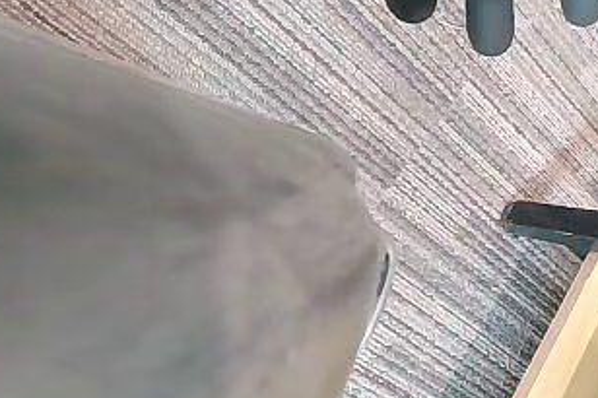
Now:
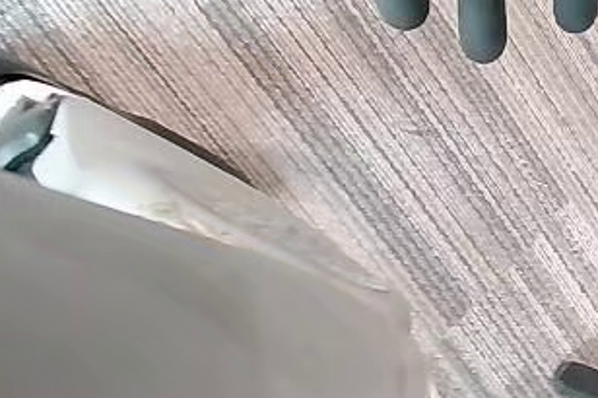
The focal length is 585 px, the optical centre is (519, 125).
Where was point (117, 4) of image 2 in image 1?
out of view
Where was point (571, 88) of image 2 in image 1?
out of view
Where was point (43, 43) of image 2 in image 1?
out of view
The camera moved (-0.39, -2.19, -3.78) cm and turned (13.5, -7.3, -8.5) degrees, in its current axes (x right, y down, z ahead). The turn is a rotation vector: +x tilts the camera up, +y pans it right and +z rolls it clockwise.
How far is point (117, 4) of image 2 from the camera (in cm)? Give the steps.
Match in image 1: out of view, so can't triangulate
Depth: about 37.8 cm
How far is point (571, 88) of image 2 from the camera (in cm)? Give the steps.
Match in image 1: out of view, so can't triangulate
Depth: about 54.1 cm
